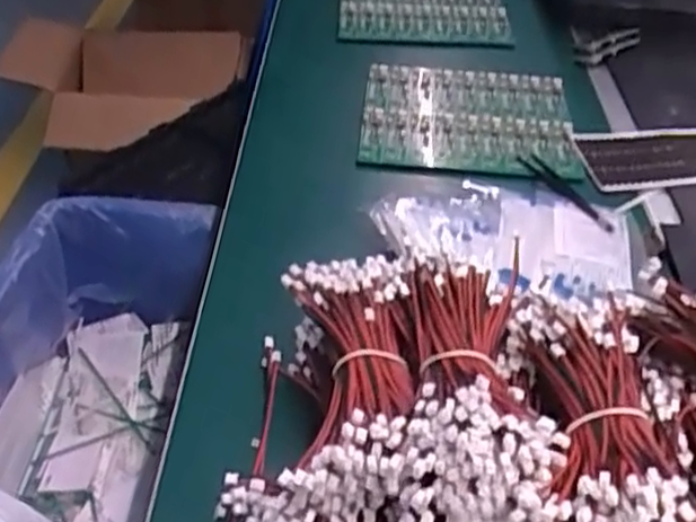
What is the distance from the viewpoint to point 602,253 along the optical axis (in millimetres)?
596

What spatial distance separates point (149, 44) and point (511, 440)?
1.58 metres

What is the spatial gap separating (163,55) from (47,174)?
406mm

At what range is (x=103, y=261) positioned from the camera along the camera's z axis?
90.5 centimetres

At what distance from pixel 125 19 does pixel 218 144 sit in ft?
2.05

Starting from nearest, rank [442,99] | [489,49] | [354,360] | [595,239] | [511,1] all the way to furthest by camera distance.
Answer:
[354,360] → [595,239] → [442,99] → [489,49] → [511,1]

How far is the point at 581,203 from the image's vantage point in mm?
646

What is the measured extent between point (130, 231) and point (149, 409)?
19.7cm

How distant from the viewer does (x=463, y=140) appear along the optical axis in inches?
28.10

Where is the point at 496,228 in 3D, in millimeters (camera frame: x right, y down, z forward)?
(116, -26, 610)

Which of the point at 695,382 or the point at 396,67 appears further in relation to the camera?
the point at 396,67

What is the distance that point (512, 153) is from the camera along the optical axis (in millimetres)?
706

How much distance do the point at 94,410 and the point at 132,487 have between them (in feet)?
0.36

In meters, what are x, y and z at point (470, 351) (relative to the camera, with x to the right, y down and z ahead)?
(0.065, 0.048, 0.420)

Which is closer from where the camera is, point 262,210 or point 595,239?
point 595,239

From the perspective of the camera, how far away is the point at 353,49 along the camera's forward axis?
859 mm

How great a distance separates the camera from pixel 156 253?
88.2 cm

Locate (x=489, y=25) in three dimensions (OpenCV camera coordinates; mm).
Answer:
(161, -268, 886)

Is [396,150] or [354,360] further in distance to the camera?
[396,150]

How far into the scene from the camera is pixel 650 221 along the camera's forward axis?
2.099 feet

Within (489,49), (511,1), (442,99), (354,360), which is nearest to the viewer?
(354,360)

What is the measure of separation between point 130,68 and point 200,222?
1036mm

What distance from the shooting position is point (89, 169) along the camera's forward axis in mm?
1445
